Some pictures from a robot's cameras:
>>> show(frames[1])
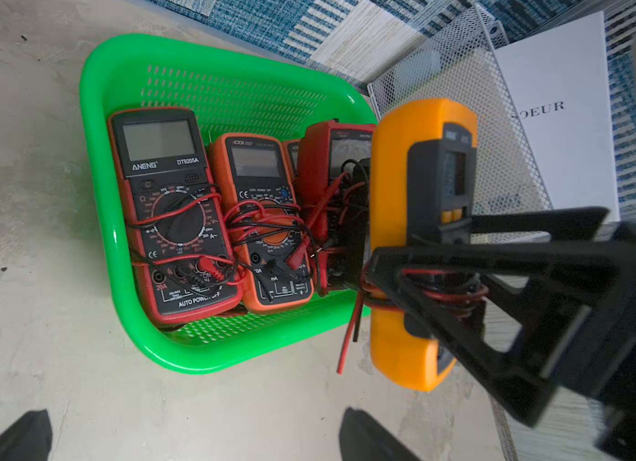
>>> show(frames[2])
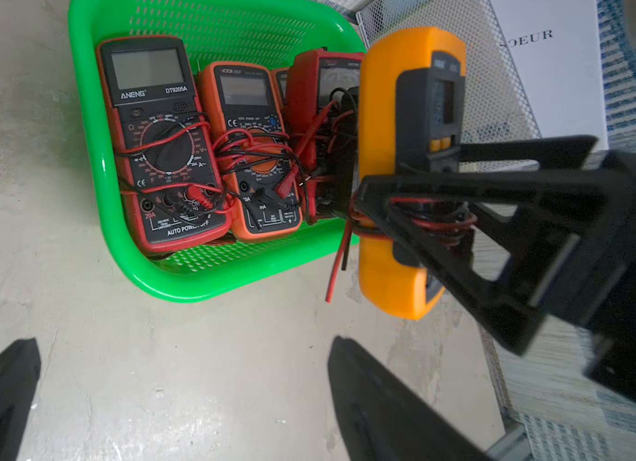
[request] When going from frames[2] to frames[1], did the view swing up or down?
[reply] up
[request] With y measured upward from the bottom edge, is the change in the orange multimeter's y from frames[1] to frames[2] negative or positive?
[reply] positive
